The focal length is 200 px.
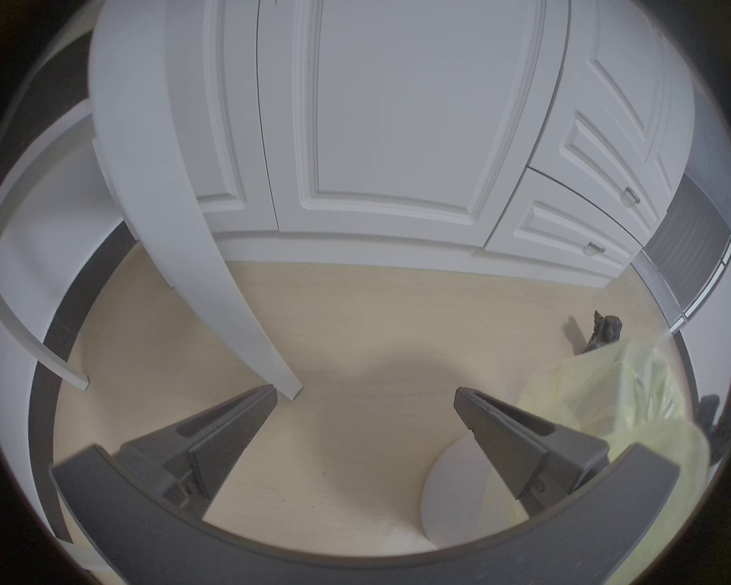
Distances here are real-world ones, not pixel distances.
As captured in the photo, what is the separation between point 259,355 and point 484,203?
385mm

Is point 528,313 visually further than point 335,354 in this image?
Yes

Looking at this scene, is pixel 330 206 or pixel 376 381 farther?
pixel 330 206

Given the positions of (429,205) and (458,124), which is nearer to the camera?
(458,124)

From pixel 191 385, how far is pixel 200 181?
0.32 meters

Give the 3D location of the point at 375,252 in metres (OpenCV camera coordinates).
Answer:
(0.021, -0.083, 0.391)

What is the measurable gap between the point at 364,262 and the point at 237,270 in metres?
0.27

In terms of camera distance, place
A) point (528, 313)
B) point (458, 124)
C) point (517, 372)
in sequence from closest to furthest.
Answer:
point (458, 124), point (517, 372), point (528, 313)

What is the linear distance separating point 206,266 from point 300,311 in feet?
0.88

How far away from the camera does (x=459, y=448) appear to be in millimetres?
208

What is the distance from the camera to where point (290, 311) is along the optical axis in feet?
1.08

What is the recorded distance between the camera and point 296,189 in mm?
271

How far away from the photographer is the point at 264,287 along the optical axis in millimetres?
357

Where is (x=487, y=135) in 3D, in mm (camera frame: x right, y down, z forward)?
(173, -224, 205)

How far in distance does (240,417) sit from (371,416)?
219 mm

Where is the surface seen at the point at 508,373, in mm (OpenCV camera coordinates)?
(257, 143, 291)

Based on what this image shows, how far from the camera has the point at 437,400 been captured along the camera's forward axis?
0.26m

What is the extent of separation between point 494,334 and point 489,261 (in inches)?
6.79

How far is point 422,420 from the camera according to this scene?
0.24 metres

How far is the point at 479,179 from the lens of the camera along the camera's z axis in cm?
25.9

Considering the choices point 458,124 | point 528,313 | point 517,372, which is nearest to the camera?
point 458,124

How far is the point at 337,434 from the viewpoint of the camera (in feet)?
0.72

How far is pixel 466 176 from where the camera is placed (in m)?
0.26
